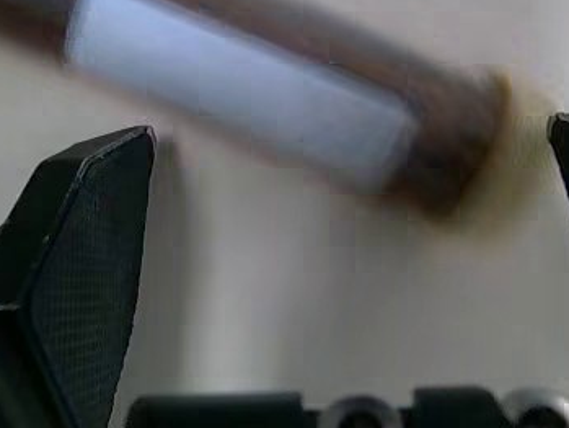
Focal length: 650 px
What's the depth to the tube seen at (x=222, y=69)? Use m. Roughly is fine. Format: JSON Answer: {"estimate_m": 0.11}
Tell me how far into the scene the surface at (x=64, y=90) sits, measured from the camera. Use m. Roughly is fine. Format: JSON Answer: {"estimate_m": 0.11}
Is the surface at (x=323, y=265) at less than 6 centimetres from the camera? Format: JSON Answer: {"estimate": false}
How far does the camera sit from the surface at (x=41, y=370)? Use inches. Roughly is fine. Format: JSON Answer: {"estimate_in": 3}
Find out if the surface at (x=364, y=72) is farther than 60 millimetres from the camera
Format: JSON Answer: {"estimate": true}
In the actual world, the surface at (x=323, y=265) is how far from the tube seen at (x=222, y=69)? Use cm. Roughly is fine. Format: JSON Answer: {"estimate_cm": 4}
